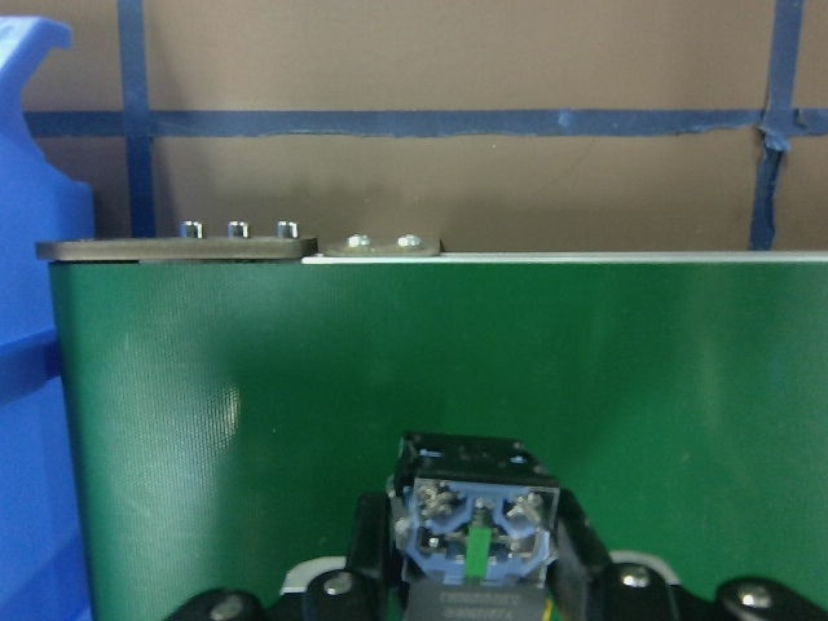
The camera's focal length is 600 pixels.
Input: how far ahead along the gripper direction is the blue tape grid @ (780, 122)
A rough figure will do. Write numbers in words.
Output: Eighty-four millimetres.
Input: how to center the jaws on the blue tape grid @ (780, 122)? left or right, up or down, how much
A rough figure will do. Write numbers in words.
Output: One hundred twenty-six millimetres to the right; one hundred twenty-two millimetres up.
